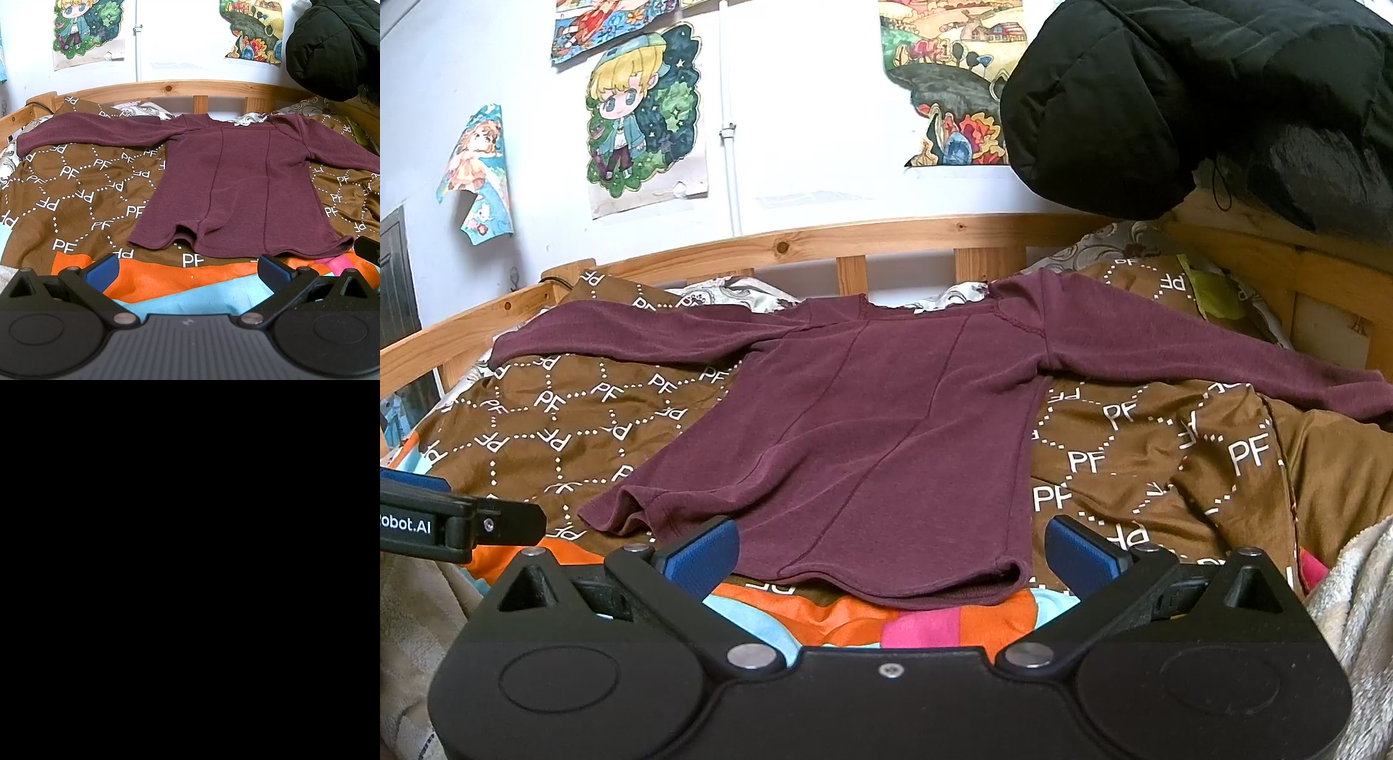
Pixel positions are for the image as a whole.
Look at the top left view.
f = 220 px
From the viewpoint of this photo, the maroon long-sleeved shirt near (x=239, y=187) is 41.8 centimetres away.
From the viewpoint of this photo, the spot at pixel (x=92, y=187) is 36.4 centimetres away.
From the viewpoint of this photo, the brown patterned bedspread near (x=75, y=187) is 33.7 centimetres away.
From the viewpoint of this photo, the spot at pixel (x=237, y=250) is 31.1 centimetres away.
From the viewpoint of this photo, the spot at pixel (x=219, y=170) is 48.4 centimetres away.
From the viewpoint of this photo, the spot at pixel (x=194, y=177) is 46.0 centimetres away.
